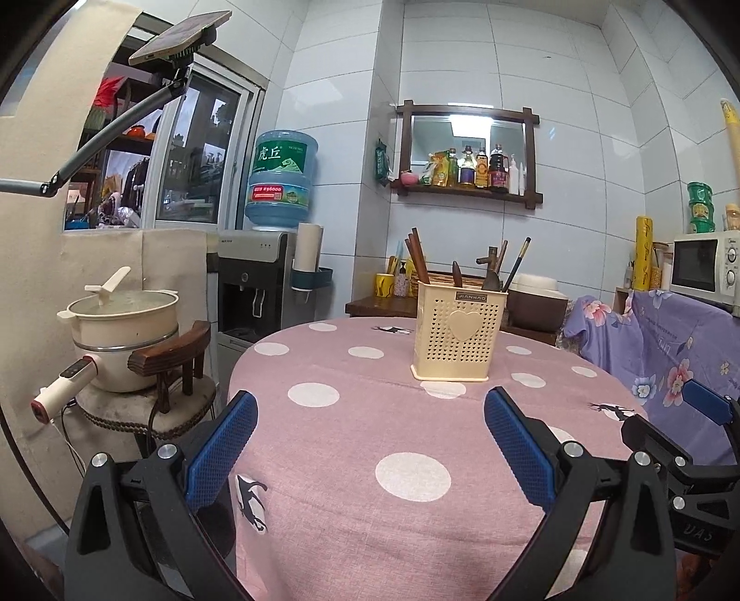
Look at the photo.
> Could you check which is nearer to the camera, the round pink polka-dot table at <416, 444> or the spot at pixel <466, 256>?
the round pink polka-dot table at <416, 444>
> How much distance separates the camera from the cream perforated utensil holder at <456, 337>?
roughly 43.0 cm
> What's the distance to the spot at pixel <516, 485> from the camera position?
roughly 20.4 cm
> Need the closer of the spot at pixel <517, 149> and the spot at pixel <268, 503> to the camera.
the spot at pixel <268, 503>
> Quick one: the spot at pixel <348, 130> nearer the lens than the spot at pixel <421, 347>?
no
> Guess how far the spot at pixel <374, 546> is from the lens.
roughly 15.0 cm
